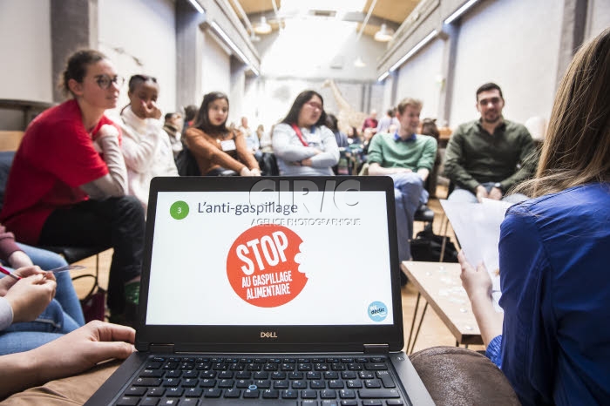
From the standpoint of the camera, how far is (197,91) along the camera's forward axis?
7129 millimetres

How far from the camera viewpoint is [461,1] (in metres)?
6.42

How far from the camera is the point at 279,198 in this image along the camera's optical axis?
0.69 meters

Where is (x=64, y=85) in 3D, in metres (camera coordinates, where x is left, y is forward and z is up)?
(1.05, 1.76, 0.51)

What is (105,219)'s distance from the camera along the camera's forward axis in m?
1.70

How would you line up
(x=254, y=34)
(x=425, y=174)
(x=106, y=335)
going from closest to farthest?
(x=106, y=335), (x=425, y=174), (x=254, y=34)

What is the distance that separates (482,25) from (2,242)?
699 centimetres

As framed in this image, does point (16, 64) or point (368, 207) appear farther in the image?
point (16, 64)

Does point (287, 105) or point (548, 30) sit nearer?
point (548, 30)

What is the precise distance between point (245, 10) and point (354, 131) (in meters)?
5.67

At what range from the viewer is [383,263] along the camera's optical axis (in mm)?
660

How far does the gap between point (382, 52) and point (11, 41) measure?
1244 centimetres

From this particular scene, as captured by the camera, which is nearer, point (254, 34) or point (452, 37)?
point (452, 37)

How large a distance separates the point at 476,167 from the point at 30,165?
2.77 metres

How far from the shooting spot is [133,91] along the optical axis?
7.04 feet

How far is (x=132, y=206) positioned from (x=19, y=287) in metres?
0.96

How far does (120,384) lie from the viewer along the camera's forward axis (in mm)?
529

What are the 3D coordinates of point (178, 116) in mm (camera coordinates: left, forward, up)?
(1652, 5254, 1130)

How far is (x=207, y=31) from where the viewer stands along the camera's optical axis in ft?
27.0

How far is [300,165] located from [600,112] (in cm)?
228

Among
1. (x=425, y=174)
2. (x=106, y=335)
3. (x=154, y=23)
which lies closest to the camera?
(x=106, y=335)

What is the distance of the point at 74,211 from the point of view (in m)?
1.65

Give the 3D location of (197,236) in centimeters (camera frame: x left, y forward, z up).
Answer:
(18, 68, -6)
